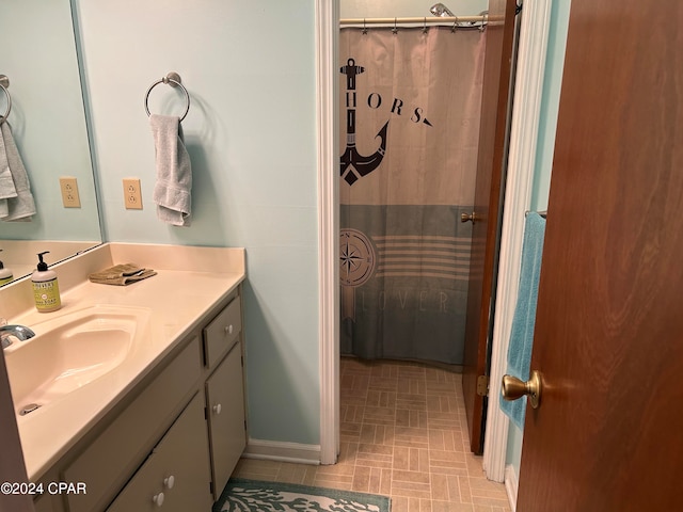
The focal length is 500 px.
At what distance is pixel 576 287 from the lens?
73 cm

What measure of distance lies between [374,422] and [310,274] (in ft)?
2.99

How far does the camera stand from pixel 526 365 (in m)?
1.39

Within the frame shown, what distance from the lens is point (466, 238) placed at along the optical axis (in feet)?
8.71

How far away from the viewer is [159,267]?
1.95 m

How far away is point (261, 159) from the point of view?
5.86 feet

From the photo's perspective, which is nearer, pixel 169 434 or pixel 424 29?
pixel 169 434

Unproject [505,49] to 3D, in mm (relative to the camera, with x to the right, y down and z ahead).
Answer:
(569, -718, 1722)

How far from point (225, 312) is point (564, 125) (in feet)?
4.14

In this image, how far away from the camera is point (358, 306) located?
2.88 metres

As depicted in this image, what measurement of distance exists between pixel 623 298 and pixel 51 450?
923 mm

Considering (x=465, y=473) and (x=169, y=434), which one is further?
(x=465, y=473)

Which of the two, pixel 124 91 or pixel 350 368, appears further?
pixel 350 368

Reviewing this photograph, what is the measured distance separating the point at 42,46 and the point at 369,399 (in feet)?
6.71

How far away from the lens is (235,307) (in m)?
1.83

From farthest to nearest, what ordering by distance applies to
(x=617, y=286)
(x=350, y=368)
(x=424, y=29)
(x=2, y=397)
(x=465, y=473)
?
(x=350, y=368) → (x=424, y=29) → (x=465, y=473) → (x=617, y=286) → (x=2, y=397)

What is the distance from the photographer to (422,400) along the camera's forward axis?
2.56 meters

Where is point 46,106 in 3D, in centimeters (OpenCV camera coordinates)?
(-98, -50, 164)

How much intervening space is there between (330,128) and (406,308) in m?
1.43

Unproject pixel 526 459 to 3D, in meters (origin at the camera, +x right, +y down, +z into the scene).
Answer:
(0.38, 0.42, 1.01)

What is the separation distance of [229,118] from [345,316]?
1471 millimetres

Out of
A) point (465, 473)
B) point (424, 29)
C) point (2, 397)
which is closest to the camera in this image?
point (2, 397)

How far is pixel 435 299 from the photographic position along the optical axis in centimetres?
280
